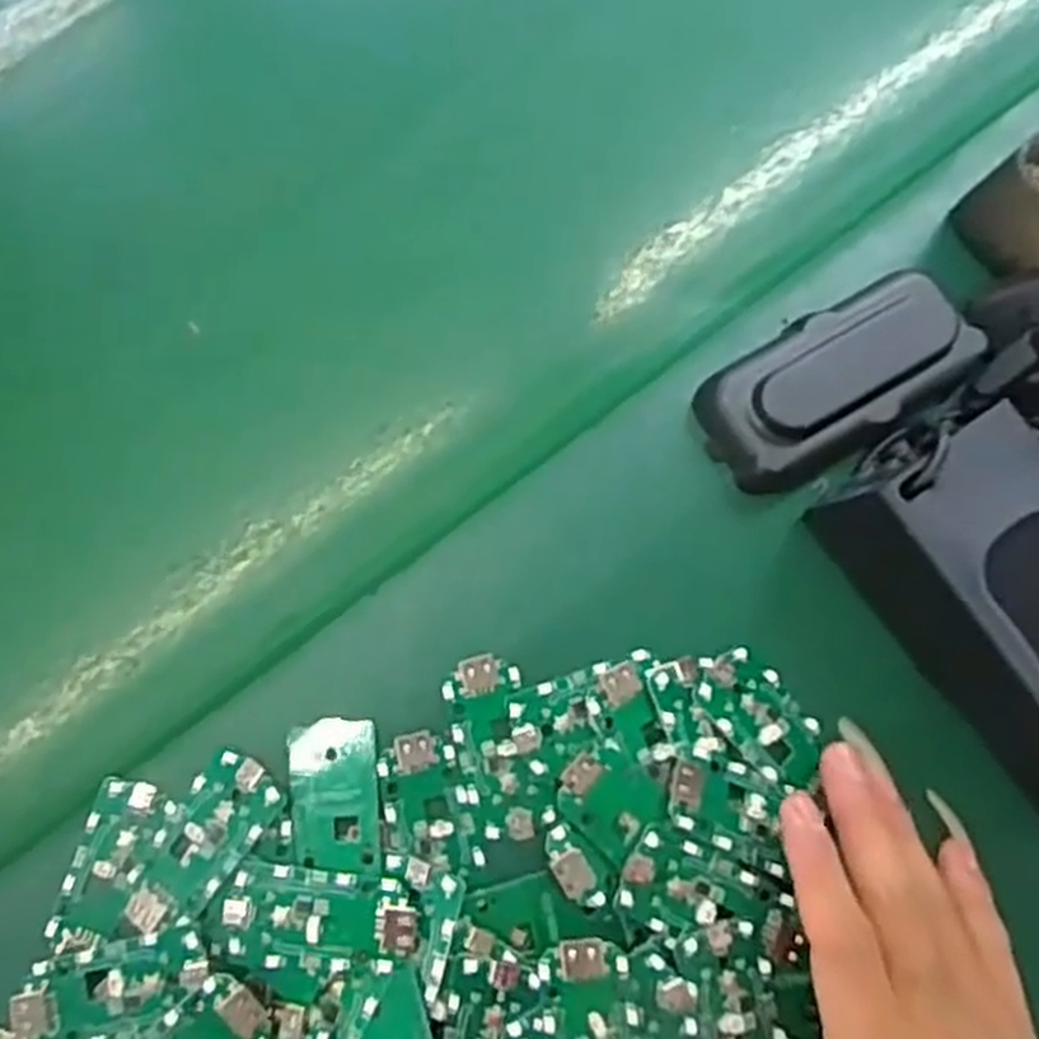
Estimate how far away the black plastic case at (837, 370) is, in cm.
37.3
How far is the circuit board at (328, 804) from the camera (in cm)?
34.7
